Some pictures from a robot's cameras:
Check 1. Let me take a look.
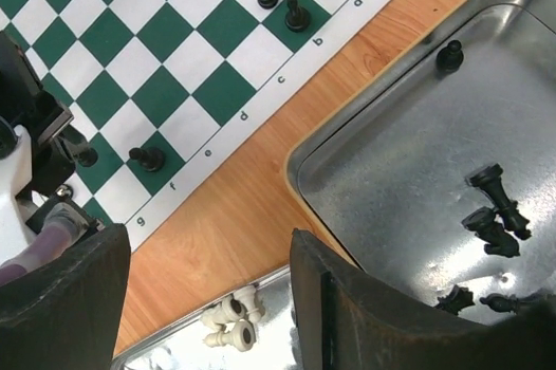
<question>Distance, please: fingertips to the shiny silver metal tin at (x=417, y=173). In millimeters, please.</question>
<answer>about 193mm</answer>
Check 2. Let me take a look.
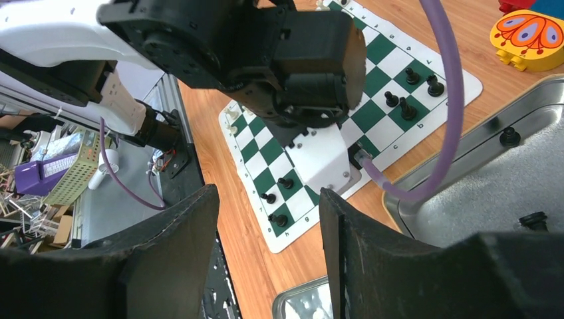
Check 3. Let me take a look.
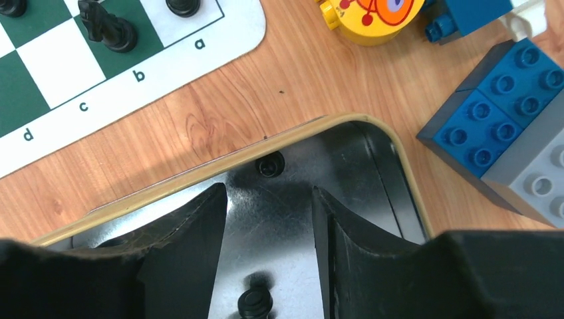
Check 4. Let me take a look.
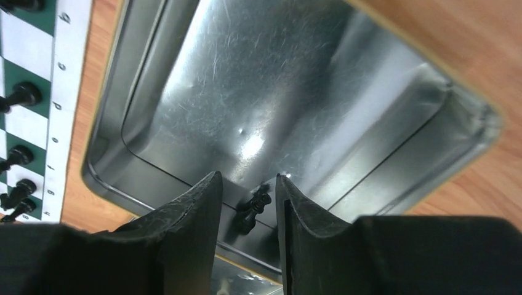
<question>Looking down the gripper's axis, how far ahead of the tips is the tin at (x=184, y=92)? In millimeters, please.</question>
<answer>about 72mm</answer>
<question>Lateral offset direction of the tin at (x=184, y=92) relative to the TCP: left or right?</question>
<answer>left</answer>
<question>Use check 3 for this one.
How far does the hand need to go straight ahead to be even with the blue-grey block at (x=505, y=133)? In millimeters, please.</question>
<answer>about 17mm</answer>
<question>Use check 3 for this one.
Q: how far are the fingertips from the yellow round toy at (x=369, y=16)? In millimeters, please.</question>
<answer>about 94mm</answer>
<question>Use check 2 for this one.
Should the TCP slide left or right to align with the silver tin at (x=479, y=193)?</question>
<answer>right</answer>
